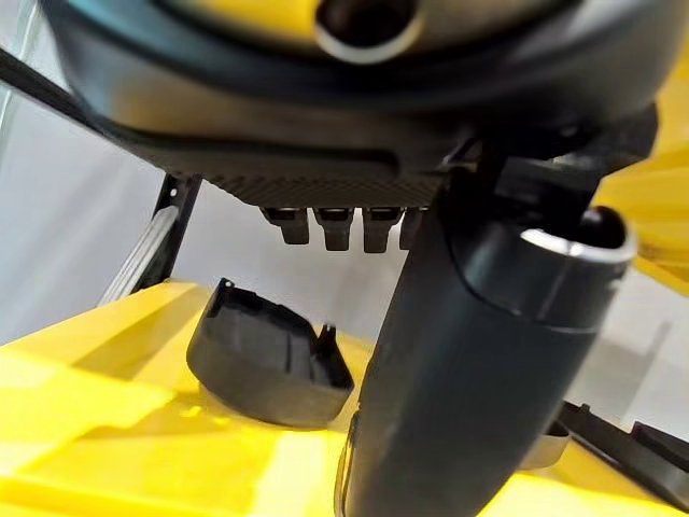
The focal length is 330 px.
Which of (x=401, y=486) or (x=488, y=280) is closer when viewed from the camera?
(x=488, y=280)

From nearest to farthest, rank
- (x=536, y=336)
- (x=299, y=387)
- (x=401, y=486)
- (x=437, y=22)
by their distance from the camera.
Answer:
(x=437, y=22)
(x=536, y=336)
(x=401, y=486)
(x=299, y=387)

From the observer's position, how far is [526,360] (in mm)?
64

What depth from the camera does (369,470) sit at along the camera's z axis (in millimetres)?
87

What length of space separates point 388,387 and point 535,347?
0.036 m

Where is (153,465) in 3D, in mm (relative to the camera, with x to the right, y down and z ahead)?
(-94, 89, 146)

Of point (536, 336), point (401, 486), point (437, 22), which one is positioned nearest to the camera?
point (437, 22)

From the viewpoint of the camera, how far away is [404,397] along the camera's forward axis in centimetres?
7.6

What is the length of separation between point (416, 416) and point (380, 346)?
19 millimetres

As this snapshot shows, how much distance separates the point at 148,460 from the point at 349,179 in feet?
0.532

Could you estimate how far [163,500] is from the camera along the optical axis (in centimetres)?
13.1

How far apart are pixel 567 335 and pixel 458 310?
20 millimetres

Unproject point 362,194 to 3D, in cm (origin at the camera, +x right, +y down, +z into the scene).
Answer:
(0.0, -2.1, 9.0)

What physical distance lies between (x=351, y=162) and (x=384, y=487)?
0.267ft

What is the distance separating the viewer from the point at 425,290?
73mm

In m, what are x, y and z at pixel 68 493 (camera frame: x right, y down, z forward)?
(-0.116, 0.088, 0.125)

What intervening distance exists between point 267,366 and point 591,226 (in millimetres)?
165

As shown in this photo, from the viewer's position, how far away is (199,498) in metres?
0.141

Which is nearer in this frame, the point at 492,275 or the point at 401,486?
the point at 492,275

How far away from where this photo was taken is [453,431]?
0.072 meters

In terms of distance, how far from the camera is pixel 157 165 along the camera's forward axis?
0.220 ft

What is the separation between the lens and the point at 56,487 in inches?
4.87

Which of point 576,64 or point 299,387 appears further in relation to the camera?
point 299,387
